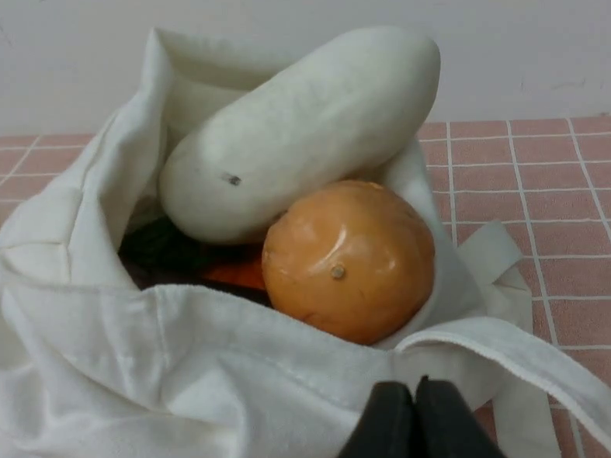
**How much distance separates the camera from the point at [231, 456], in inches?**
8.6 in

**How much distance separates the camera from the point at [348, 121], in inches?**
11.3 in

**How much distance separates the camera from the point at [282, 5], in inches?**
21.7 in

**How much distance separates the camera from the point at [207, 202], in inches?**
11.6 in

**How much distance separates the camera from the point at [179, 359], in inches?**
8.9 in

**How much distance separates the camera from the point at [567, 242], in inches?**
17.2 in

